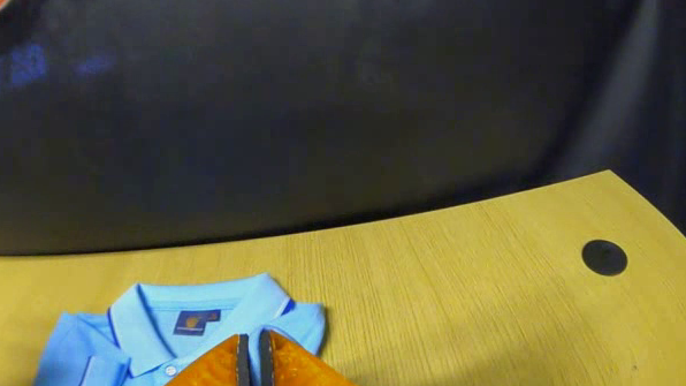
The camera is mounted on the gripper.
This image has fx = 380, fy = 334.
The camera's distance to pixel (359,27) comes out to 26.9 cm.
The camera's distance to the collar seen at (189,316) comes out to 29.4 cm.
The camera's distance to pixel (507,228) comes out to 35.7 cm.
The camera's distance to pixel (56,299) comes out to 28.9 cm.
The camera's distance to pixel (256,158) comes out to 31.9 cm.
The camera's distance to pixel (352,326) comes out to 27.4 cm.
